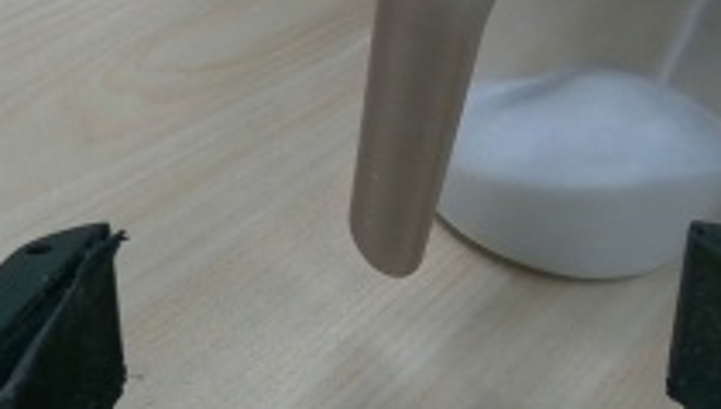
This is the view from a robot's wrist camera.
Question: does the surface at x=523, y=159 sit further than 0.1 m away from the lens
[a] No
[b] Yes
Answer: b

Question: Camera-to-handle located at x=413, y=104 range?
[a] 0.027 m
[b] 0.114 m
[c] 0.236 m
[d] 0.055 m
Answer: b

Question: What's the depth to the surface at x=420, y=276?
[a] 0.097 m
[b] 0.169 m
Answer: b

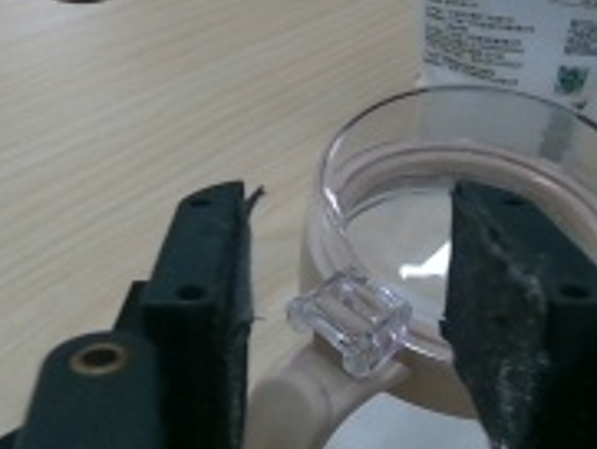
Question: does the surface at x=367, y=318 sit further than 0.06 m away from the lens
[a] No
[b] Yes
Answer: b

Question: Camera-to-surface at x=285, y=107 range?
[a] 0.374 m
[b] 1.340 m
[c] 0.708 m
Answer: a

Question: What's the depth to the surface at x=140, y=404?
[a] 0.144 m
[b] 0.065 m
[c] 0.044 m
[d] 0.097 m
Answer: b

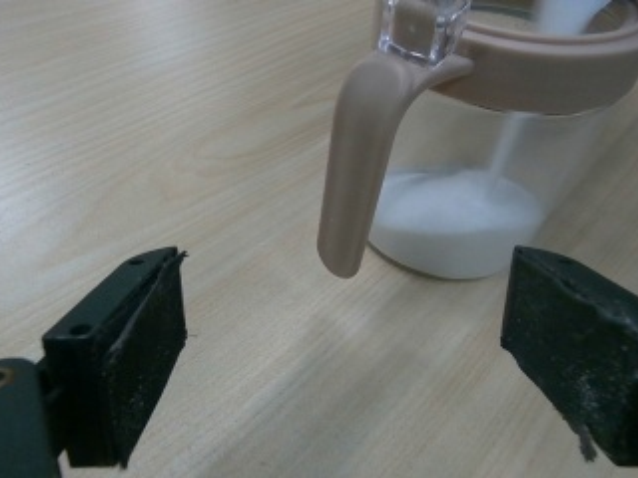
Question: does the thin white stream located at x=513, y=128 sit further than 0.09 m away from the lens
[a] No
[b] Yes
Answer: b

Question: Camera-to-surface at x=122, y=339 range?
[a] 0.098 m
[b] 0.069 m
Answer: b

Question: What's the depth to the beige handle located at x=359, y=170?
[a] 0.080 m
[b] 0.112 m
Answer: b

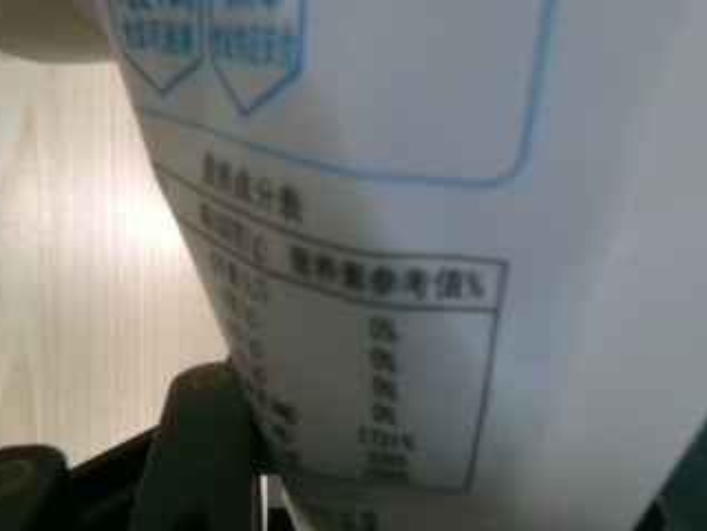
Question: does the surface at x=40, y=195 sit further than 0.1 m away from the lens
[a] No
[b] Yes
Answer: b

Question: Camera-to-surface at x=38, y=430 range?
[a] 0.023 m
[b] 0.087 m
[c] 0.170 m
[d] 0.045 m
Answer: c

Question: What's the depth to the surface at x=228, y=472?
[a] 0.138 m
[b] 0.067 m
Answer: b

